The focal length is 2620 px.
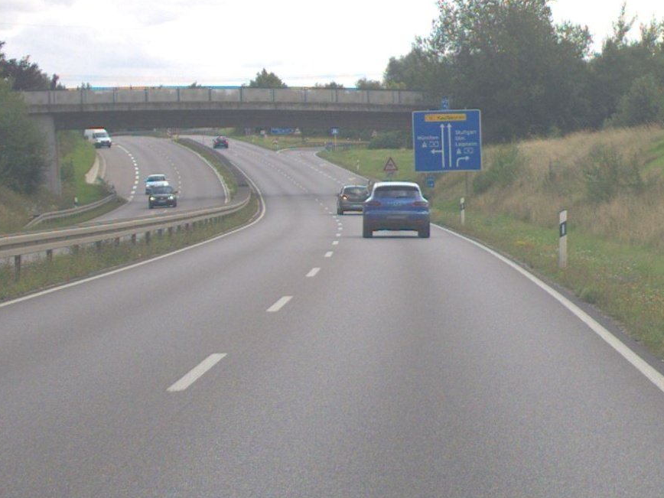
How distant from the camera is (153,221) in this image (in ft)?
189

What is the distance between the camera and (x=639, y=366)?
21575mm

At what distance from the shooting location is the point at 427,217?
73.6 meters

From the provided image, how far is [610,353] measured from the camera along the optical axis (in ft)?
76.5
